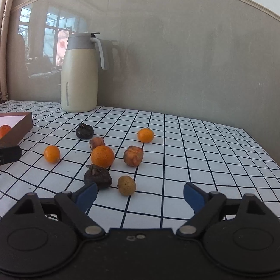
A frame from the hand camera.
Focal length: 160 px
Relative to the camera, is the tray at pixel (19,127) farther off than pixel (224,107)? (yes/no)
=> no
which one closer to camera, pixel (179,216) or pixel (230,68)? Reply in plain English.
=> It looks like pixel (179,216) is nearer.
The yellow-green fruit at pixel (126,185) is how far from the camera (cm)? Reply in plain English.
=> Estimated at 20.9 cm.
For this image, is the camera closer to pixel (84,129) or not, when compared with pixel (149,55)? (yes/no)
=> yes
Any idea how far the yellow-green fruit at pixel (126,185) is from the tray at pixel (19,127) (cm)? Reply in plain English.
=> About 30.0 cm, straight-line.
